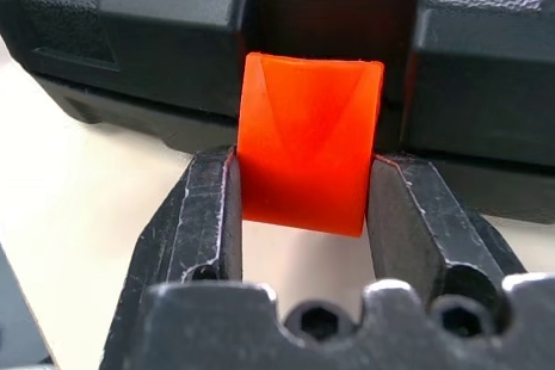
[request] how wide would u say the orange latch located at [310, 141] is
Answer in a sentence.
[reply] The orange latch located at [310, 141] is roughly 3.0cm across.
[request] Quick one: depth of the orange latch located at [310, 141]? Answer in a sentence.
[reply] The range from the camera to the orange latch located at [310, 141] is 10.1cm.
